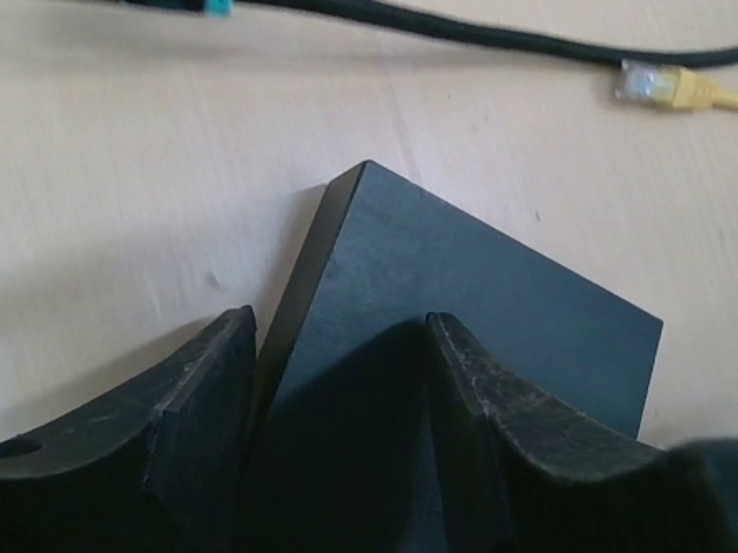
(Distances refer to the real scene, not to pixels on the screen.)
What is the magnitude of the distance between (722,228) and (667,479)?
0.219 metres

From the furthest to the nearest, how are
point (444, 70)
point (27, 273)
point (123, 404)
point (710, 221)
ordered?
1. point (710, 221)
2. point (444, 70)
3. point (27, 273)
4. point (123, 404)

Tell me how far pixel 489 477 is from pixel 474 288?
7.3 cm

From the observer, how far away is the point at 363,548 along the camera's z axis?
0.446 ft

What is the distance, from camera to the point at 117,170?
145 mm

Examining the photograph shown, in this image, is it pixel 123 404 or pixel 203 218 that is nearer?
pixel 123 404

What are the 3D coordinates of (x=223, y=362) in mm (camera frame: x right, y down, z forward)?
(-26, 15, 117)

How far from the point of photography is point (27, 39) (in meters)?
0.139

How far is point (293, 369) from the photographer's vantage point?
0.131m

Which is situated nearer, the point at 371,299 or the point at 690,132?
the point at 371,299

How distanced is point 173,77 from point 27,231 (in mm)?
49

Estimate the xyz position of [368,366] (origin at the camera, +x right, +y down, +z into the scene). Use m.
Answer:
(0.000, 0.019, 0.138)

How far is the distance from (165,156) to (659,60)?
0.546 feet

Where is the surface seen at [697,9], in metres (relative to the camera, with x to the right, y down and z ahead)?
(0.121, -0.099, 0.235)

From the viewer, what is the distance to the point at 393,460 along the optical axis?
139mm

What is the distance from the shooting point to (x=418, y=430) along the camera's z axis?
0.467ft

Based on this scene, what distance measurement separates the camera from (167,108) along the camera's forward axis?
0.151 metres

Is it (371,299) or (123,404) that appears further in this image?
(371,299)

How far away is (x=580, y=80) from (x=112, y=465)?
18.8 cm

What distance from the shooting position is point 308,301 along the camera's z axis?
0.445ft

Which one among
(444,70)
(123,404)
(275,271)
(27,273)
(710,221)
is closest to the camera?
(123,404)

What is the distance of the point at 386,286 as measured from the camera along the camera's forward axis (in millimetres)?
140

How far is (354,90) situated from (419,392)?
0.269ft
